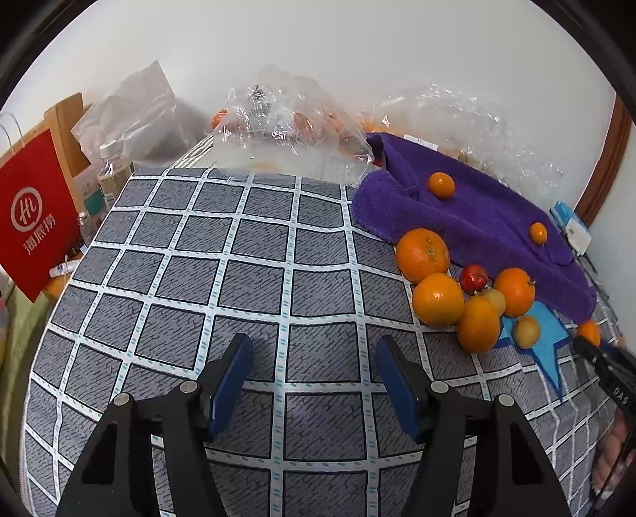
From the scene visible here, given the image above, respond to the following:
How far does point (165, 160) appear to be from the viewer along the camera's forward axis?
350 millimetres

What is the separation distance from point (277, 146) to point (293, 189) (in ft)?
0.261

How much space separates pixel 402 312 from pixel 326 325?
52 millimetres

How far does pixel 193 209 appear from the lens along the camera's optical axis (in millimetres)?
171

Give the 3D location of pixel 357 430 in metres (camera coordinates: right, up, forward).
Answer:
(0.020, -0.072, 0.096)

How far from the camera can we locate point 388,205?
0.169 metres

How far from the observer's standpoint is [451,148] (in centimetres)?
34.1

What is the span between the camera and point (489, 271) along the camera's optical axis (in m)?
0.173

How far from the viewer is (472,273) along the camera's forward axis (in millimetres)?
159

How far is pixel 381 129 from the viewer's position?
32.3 centimetres

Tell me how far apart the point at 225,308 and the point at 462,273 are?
0.566ft

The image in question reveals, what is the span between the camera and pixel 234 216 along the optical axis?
0.576ft

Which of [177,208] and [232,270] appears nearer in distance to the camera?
[232,270]

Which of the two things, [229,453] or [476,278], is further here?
[476,278]

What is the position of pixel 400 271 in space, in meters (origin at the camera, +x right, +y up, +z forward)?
(0.063, 0.003, 0.172)

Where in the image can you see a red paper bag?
(36, 215)

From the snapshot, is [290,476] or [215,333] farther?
[215,333]
